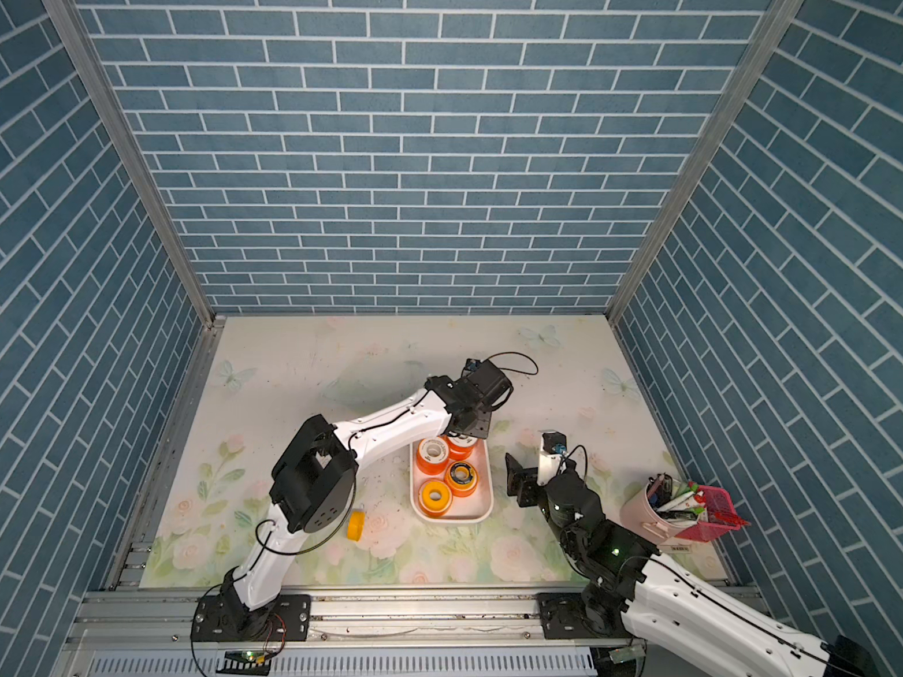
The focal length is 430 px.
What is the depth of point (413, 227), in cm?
104.5
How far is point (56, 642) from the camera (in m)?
0.710
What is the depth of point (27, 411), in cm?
64.9
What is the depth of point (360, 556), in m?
0.822
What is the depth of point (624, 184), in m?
0.972
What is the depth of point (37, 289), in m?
0.667
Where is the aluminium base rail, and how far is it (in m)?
(551, 614), 0.750 m
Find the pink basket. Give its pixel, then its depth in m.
(716, 528), 0.794 m
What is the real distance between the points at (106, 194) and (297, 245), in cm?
40.8
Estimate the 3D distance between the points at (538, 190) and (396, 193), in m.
0.327
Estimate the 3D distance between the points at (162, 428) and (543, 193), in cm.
107.1
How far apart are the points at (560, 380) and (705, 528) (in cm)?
42.8
